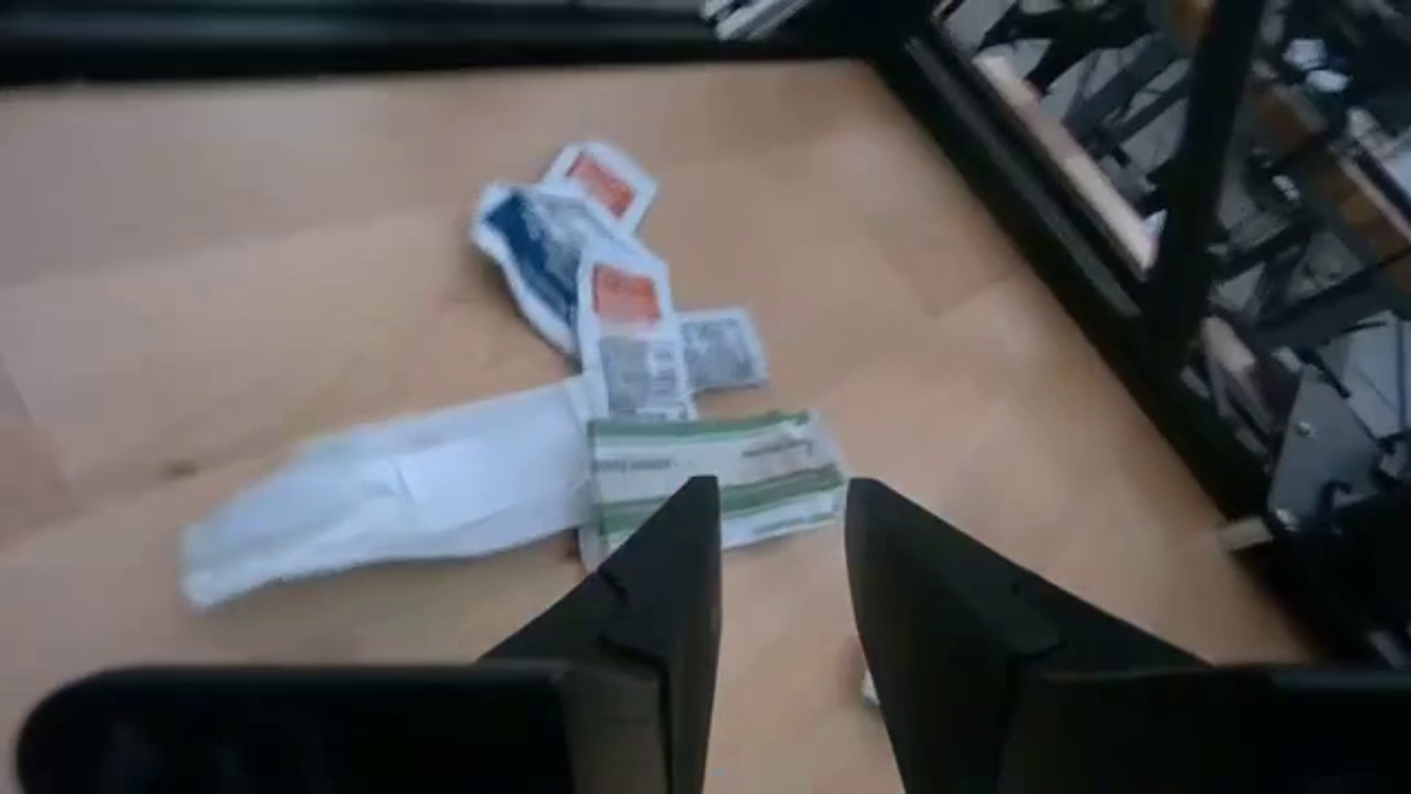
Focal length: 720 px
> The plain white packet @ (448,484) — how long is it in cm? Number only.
8.0
